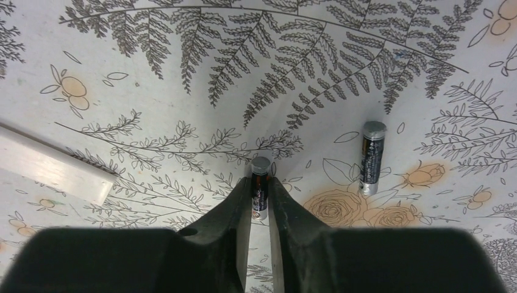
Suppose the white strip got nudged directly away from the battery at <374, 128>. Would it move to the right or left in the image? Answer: left
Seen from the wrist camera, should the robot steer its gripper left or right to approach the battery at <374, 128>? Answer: right
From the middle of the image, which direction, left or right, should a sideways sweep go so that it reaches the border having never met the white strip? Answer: right
